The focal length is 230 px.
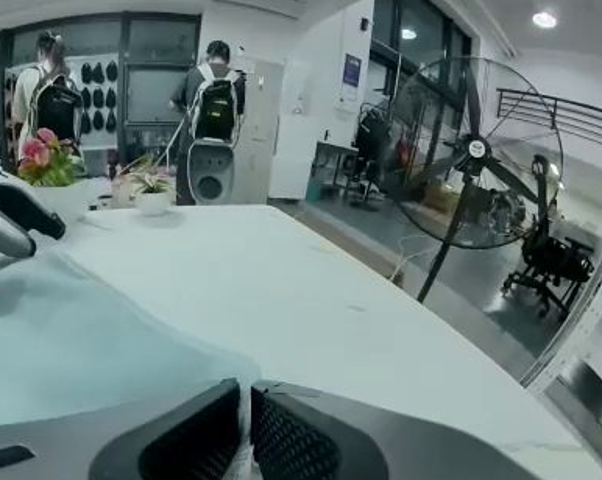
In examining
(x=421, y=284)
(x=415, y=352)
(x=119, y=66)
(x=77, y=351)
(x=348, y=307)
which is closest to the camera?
(x=77, y=351)

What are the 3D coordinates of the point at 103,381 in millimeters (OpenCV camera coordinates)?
(-116, 85, 95)

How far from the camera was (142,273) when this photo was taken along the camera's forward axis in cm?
21.3

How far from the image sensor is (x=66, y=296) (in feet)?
0.477

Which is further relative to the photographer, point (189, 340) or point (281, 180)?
point (281, 180)

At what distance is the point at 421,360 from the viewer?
0.190 meters

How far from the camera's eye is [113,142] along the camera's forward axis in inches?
91.08

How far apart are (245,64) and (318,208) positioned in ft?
5.877

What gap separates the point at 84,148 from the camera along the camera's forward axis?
2.144 m

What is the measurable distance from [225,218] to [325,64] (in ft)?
11.545

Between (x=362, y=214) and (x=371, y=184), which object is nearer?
(x=362, y=214)

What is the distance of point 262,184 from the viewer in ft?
9.292

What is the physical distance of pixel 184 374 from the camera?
0.385 feet

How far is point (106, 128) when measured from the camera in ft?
7.279

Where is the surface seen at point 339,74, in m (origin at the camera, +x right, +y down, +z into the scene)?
(0.625, -2.353, 3.122)

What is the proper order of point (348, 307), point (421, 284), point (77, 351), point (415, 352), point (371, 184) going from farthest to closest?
point (371, 184), point (421, 284), point (348, 307), point (415, 352), point (77, 351)

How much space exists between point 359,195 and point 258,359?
3.927 metres

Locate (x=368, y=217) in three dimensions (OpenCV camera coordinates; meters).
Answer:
(0.824, -0.277, 2.917)

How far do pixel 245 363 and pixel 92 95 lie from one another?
3601 millimetres

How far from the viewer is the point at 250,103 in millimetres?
2394

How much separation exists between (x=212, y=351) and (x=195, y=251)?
0.552ft

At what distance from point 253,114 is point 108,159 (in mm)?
1934

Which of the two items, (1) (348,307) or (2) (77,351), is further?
(1) (348,307)
